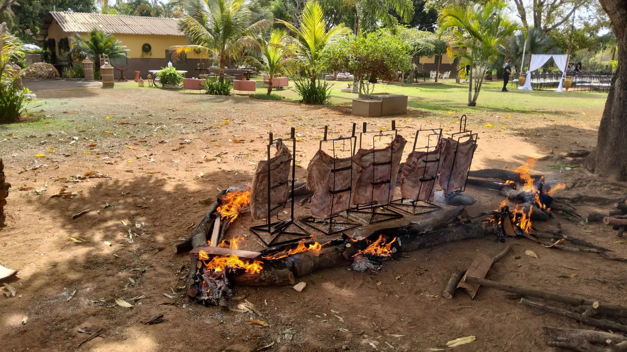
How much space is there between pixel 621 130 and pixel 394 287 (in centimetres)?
602

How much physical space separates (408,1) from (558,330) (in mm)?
20754

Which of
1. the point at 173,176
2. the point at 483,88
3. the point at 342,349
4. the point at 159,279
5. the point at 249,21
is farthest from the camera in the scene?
the point at 483,88

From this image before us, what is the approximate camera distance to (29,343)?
3.26 metres

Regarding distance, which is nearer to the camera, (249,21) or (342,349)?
(342,349)

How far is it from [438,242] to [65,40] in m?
32.9

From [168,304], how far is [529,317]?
10.5 ft

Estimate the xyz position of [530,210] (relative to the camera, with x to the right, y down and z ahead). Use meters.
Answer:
(2.86, 0.45, 5.64)

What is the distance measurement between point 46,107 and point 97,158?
7.64m

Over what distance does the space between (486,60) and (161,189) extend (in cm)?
1473

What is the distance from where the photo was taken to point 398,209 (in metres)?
5.98

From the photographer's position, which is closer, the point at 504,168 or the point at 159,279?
the point at 159,279

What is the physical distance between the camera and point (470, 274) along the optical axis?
4.25 m

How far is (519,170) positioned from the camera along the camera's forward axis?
7.88 meters

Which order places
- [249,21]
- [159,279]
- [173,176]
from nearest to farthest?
1. [159,279]
2. [173,176]
3. [249,21]

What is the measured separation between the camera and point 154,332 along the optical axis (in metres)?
3.44

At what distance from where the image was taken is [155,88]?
2245 centimetres

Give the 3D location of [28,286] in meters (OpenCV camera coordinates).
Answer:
(-2.72, 1.05, 4.07)

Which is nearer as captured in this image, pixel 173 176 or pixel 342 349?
pixel 342 349

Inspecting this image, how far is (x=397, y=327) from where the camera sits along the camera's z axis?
11.9ft

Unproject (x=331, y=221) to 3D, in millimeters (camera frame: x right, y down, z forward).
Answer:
(237, 589, 5500)

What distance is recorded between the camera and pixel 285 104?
17438 mm

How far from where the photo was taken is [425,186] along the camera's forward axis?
559cm
